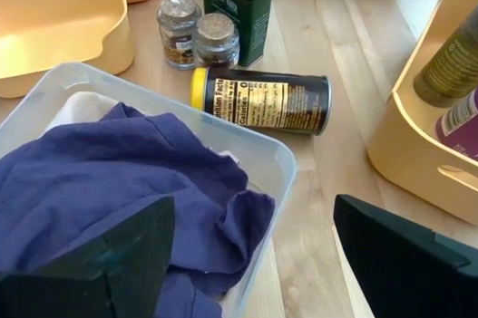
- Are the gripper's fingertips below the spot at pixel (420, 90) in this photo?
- Yes.
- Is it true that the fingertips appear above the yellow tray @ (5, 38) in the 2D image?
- No.
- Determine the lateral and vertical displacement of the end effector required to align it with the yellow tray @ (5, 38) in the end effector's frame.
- Left 23.5 centimetres and up 6.9 centimetres.
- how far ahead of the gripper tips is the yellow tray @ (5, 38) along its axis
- 22.9 centimetres.
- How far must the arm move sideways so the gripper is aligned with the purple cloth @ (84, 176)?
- Left 9.2 centimetres.
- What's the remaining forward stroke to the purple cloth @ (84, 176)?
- 6.1 centimetres.
